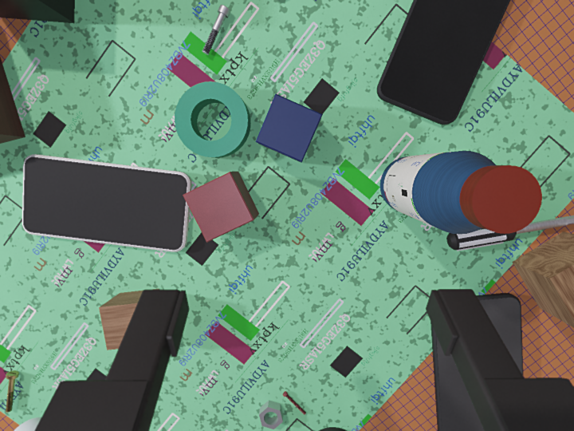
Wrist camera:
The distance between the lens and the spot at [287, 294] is 0.326 metres.
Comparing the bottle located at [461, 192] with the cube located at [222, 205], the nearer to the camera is the bottle.
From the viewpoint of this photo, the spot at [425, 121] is 0.304 metres away.
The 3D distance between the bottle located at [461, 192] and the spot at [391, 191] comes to 0.098 metres.
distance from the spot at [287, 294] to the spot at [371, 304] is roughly 0.073 metres
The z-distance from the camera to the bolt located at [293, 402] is 0.335 metres.
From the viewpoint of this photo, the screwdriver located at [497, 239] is 0.297 metres away.
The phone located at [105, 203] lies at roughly 0.312 metres from the camera.
